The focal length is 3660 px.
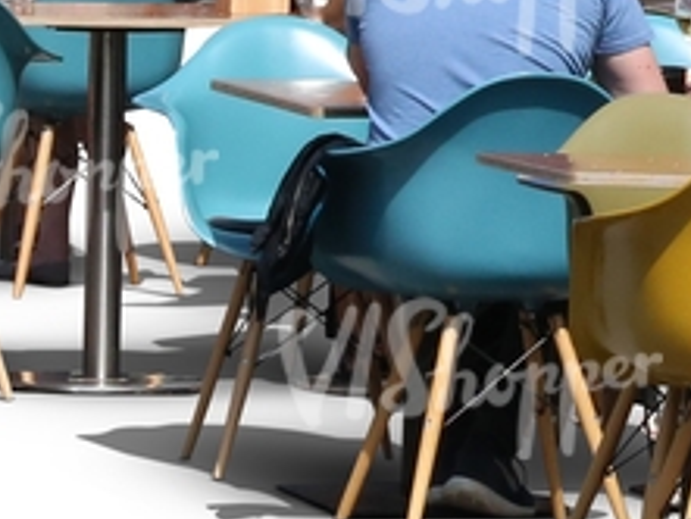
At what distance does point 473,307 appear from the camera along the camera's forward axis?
25.4 ft

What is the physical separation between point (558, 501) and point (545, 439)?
139 mm

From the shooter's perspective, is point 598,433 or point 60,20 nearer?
point 598,433

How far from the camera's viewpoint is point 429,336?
8.21 meters

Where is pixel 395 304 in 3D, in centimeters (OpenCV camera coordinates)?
(11, 10, 827)

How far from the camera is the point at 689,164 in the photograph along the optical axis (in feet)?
22.2

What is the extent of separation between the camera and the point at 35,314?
11056 mm

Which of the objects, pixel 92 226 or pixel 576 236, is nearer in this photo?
pixel 576 236

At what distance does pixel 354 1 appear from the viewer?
25.7 feet

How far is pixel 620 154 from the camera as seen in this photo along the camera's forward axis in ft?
23.3

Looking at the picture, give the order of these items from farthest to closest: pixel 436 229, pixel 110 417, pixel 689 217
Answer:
pixel 110 417 → pixel 436 229 → pixel 689 217

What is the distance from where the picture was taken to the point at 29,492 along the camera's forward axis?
8252 mm

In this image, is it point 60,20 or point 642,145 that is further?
point 60,20

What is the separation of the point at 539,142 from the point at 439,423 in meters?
0.65

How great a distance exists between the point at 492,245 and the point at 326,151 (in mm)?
421

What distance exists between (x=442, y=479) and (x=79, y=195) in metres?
5.23

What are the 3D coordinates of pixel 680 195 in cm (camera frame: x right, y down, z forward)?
(58, -11, 639)

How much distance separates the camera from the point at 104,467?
8.58 metres

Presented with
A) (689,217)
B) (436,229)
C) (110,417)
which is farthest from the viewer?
(110,417)

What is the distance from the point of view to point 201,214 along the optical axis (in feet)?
31.2

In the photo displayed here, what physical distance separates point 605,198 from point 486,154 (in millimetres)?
286

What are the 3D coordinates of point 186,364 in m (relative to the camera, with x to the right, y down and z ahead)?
(-0.45, 0.29, 10.26)

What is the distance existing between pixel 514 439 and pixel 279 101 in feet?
3.03
